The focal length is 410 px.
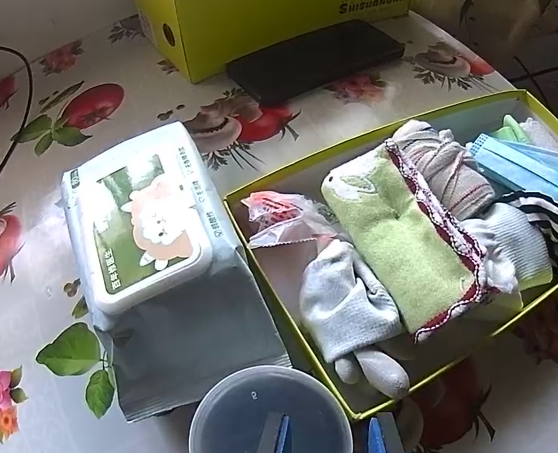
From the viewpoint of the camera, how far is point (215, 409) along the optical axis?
162 mm

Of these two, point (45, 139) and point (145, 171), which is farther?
point (45, 139)

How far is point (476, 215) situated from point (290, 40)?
26.0cm

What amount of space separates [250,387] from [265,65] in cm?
29.7

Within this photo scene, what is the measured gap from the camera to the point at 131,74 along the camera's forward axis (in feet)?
1.294

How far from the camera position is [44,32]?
0.403 meters

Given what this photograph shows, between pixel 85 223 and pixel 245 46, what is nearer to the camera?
pixel 85 223

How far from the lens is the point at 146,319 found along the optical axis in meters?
0.189

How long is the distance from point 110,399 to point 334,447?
5.79 inches

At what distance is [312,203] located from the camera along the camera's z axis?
9.32 inches

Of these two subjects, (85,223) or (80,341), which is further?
(80,341)

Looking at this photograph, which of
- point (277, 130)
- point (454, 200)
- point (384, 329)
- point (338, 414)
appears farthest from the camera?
point (277, 130)

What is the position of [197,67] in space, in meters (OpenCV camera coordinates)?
(-0.077, -0.151, 0.360)

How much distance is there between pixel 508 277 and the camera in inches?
8.11

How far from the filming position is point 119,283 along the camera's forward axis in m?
0.189

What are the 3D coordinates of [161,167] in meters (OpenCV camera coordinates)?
(-0.067, -0.036, 0.229)

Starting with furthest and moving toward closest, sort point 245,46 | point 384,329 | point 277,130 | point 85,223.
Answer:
point 245,46, point 277,130, point 85,223, point 384,329

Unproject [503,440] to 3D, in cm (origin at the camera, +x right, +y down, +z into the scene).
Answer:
(13.4, 12.3, 19.3)

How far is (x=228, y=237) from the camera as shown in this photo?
0.205m

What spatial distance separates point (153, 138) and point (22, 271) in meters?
0.149

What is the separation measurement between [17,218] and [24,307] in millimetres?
89

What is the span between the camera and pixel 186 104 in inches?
14.01

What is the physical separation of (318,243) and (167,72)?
27.3 cm
